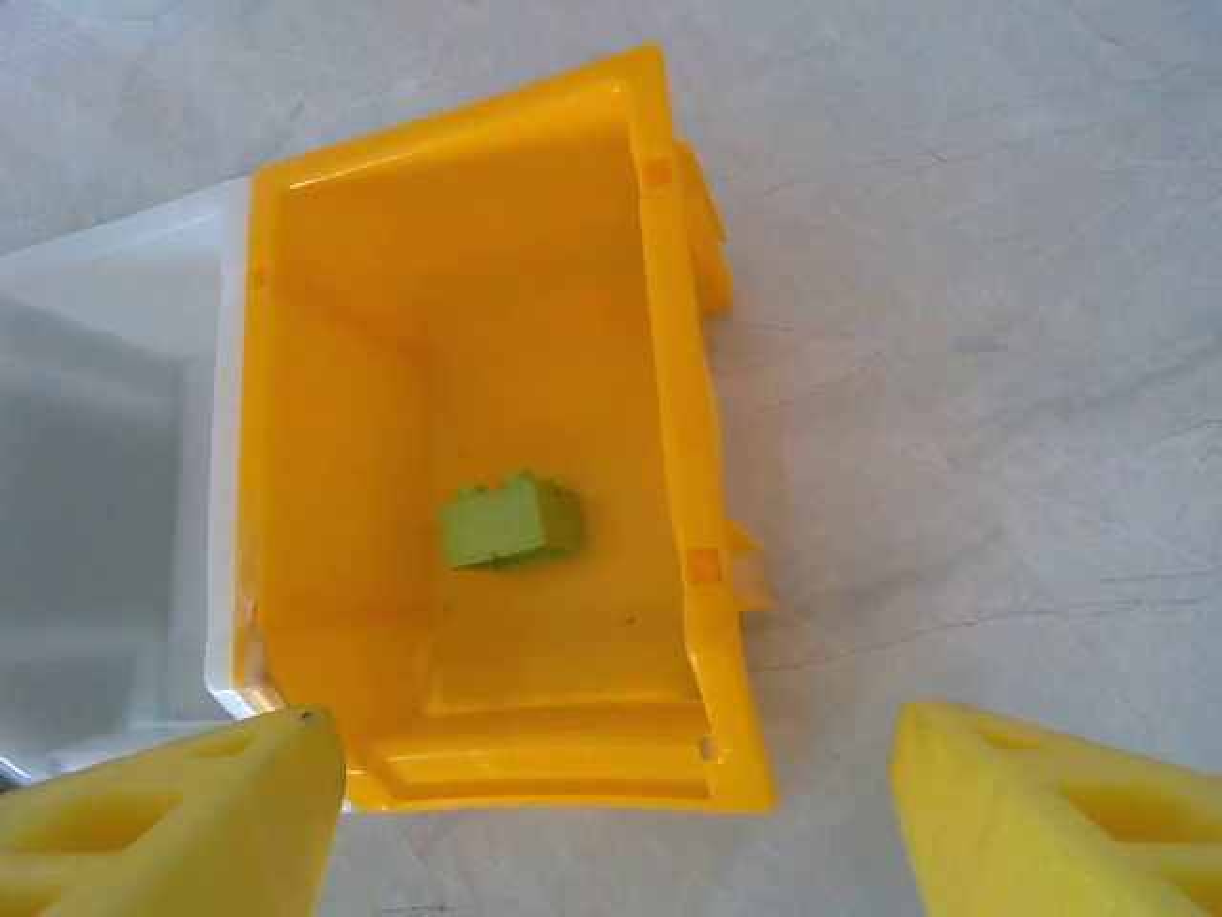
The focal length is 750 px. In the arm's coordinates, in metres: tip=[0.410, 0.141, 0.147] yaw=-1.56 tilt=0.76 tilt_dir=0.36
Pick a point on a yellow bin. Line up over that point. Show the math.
Yellow bin: pixel (478, 249)
Where the gripper would land: (719, 702)
Offset right in the image ≈ -0.079 m
Offset up in the image ≈ 0.139 m
Image right, in the arm's axes = (cos(yaw), sin(yaw)) = (cos(-1.56), sin(-1.56)) = (0.011, -1.000)
Image up, in the arm's axes = (-sin(yaw), cos(yaw)) = (1.000, 0.011)
Move = offset right × image right + offset up × image up = -0.079 × (0.011, -1.000) + 0.139 × (1.000, 0.011) = (0.138, 0.081) m
Target = tip + move = (0.410, 0.141) + (0.138, 0.081) = (0.548, 0.222) m
Length of the move = √(0.138² + 0.081²) = 0.160 m
Lined up to begin with (within 0.02 m)? 0.160 ≥ 0.02, so no
